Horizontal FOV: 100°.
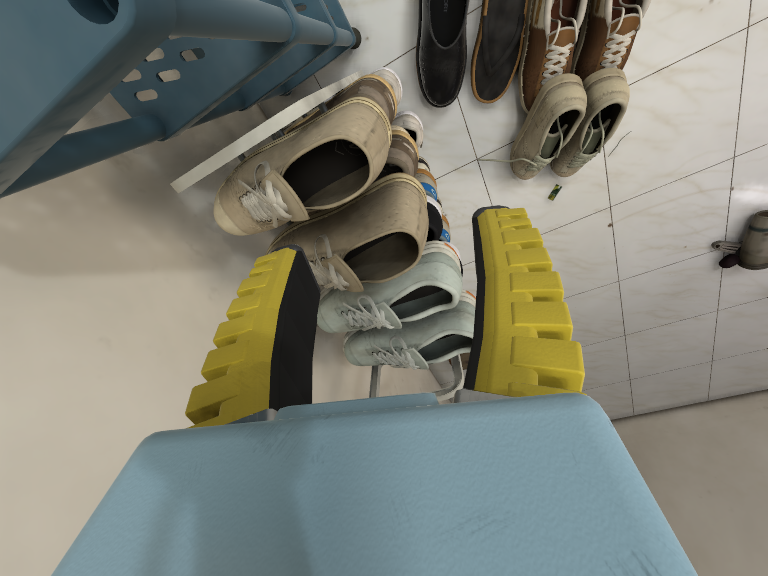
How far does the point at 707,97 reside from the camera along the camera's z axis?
2.556ft

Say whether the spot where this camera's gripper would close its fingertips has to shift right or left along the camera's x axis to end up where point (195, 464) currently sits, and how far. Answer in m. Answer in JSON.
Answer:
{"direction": "left", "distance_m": 0.033}

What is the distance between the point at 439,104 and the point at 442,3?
179 mm

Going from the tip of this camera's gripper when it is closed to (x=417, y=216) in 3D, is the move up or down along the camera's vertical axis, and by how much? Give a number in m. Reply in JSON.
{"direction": "up", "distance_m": 0.071}

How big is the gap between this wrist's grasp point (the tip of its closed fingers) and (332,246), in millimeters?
268

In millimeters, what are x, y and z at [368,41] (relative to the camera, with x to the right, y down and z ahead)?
(-36, -573, 745)

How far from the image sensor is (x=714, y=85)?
0.76 metres

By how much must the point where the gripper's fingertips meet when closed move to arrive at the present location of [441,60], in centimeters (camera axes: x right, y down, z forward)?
(11.8, -46.6, 53.3)

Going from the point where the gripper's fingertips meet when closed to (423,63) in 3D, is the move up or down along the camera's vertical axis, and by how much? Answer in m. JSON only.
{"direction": "up", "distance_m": 0.476}

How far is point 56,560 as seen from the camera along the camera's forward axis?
25.3 centimetres

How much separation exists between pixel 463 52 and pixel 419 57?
0.317ft

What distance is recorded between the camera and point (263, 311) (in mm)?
103

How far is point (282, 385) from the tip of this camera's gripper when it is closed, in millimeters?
75

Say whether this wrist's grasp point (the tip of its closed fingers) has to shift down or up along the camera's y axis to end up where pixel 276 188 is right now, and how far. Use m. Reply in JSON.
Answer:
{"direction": "up", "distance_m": 0.088}

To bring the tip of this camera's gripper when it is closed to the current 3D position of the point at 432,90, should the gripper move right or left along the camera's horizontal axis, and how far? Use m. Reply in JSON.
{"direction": "right", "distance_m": 0.107}

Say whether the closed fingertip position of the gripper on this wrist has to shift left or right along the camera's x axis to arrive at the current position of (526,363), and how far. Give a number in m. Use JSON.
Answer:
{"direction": "right", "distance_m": 0.026}

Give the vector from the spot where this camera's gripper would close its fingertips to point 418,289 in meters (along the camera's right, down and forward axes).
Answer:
(0.057, 0.015, 0.408)

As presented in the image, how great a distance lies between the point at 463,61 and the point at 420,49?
0.10 m

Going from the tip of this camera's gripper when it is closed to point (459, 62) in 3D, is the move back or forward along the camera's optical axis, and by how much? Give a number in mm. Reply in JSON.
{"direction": "forward", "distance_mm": 541}

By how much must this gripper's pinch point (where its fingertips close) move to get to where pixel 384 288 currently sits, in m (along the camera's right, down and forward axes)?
(-0.002, 0.013, 0.354)
